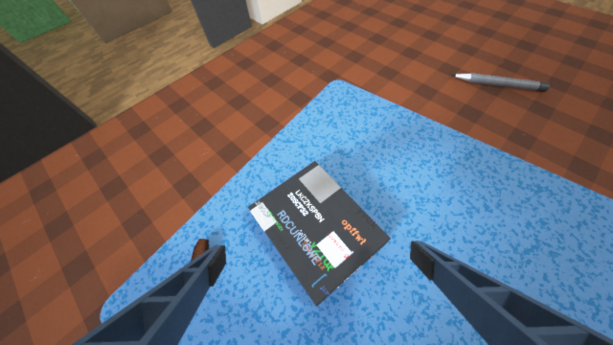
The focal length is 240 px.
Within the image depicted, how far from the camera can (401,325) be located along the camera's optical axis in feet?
0.51

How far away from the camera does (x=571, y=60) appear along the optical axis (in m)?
0.28

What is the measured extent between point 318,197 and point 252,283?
79mm

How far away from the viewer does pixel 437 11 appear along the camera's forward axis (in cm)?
34.7

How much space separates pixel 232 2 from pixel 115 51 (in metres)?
0.79

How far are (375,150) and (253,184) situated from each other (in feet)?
0.40

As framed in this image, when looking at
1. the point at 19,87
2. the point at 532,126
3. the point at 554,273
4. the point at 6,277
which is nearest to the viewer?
the point at 554,273

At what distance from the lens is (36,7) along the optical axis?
4.957 ft

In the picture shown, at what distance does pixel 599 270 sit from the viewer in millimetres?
165

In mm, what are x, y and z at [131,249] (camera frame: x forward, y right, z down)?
(194, -144, 63)

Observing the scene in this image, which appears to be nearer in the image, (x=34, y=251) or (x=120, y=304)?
(x=120, y=304)

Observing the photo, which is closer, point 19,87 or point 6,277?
point 6,277

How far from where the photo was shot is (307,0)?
1620 millimetres

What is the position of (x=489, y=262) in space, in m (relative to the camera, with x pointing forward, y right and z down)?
(0.172, 0.134, 0.065)

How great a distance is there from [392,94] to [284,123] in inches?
4.95

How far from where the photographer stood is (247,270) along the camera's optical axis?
17.8cm

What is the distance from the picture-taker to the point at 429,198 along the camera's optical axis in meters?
0.20
